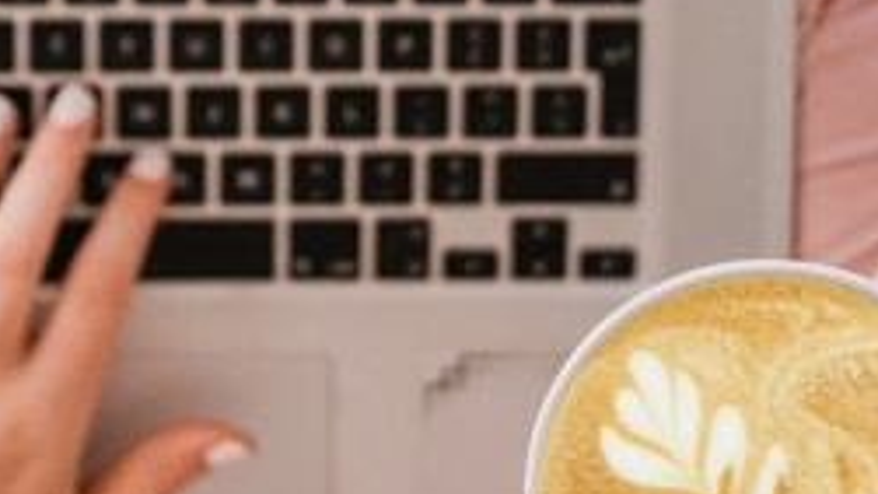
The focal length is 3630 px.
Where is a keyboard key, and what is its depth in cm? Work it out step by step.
Location: (564, 176)
Endpoints: (498, 176), (634, 176)
Span in pixels = 634 - 498 = 136 px
Real span: about 3.6 cm
Distance from the camera = focal length * real span / span in pixels = 3630 * 3.6 / 136 = 96.1 cm
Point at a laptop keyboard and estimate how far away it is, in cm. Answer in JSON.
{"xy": [183, 57], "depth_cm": 96.4}
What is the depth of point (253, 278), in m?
0.97
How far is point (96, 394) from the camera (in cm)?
96.2
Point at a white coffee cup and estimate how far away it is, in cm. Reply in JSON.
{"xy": [785, 485], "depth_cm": 75.8}
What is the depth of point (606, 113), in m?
0.97
